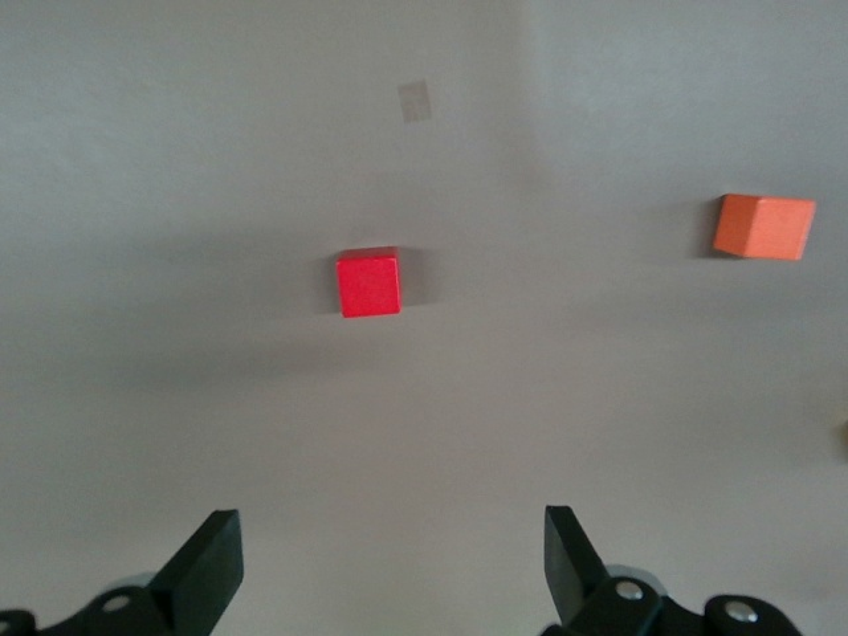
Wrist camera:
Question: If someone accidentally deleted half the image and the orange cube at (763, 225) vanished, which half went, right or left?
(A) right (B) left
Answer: (A)

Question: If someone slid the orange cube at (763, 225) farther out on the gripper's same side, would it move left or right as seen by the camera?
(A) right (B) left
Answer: (A)

